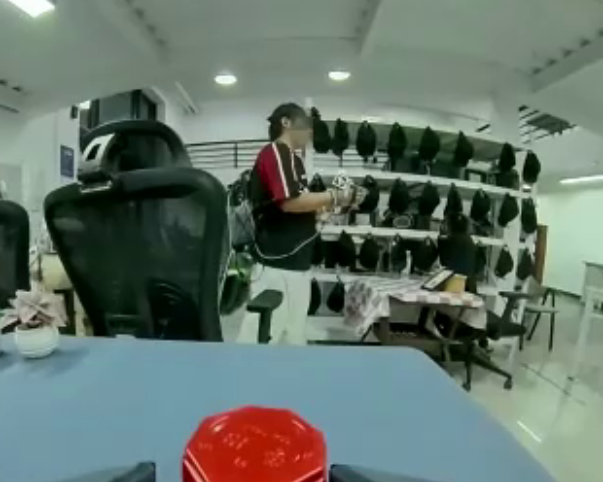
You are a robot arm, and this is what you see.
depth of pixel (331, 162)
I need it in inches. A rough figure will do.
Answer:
93 inches
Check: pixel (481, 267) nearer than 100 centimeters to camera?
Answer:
No
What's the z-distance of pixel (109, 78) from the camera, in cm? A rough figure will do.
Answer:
275 centimeters
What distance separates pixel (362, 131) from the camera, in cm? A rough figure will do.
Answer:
221 centimeters
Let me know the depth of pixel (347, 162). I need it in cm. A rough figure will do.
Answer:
240 centimeters
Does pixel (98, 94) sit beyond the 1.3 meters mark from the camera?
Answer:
Yes
